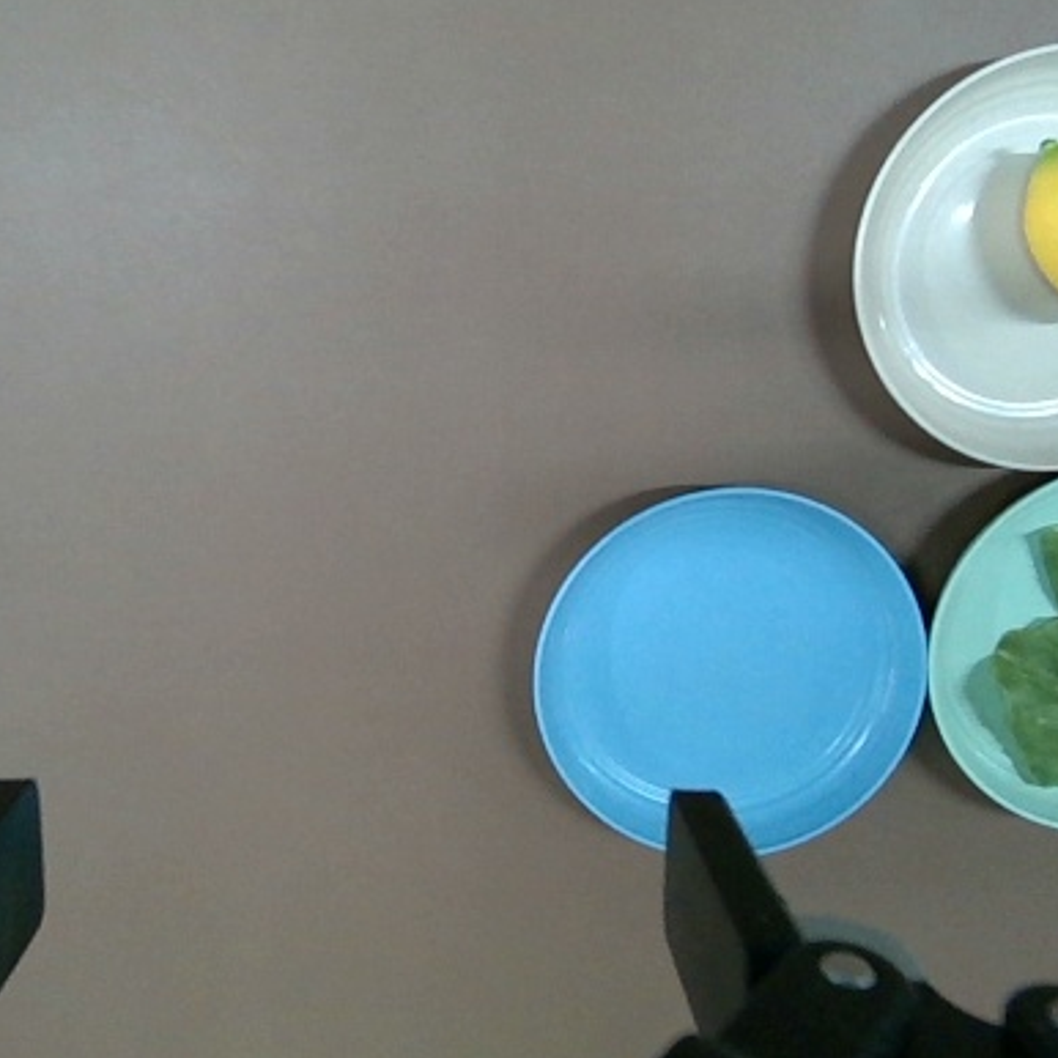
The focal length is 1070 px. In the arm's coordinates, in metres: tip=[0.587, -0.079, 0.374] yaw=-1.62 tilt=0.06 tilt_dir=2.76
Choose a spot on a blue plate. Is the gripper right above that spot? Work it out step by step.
Blue plate: pixel (733, 645)
Going straight down, the gripper lands at: (418, 451)
Error right in the image ≈ 0.160 m
Error up in the image ≈ -0.104 m
Image right, in the arm's axes = (cos(yaw), sin(yaw)) = (cos(-1.62), sin(-1.62)) = (-0.049, -0.999)
Image up, in the arm's axes = (-sin(yaw), cos(yaw)) = (0.999, -0.049)
Move = error right × image right + error up × image up = 0.160 × (-0.049, -0.999) + (-0.104) × (0.999, -0.049) = (-0.112, -0.155) m
Goal = tip + move = (0.587, -0.079) + (-0.112, -0.155) = (0.475, -0.234) m
Distance to move = √((-0.112)² + (-0.155)²) = 0.191 m
Lined up (within 0.02 m)? 0.191 ≥ 0.02, so no
